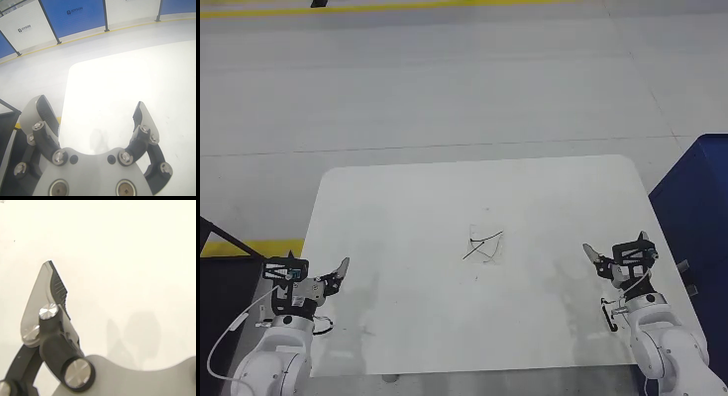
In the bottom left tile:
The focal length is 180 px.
Input: what depth is the spot at pixel (158, 230) at
a) 279 mm
b) 444 mm
c) 176 mm
Output: a)
Input: Under 490 mm from the camera, the spot at pixel (0, 207)?
a) Yes
b) No
Output: a)
Input: Pick the farther one: the spot at pixel (37, 246) or the spot at pixel (170, 283).
a) the spot at pixel (170, 283)
b) the spot at pixel (37, 246)
Output: b)
Input: The spot at pixel (67, 263) is how far from the camera?
a) 139 mm
b) 268 mm
Output: b)
Input: Which has the larger depth value, the spot at pixel (154, 259) or the spot at pixel (102, 388)?
a) the spot at pixel (102, 388)
b) the spot at pixel (154, 259)
Output: b)
Input: Work out how far the spot at pixel (0, 207) is from the spot at pixel (158, 230).
a) 281 mm
b) 599 mm
Output: a)
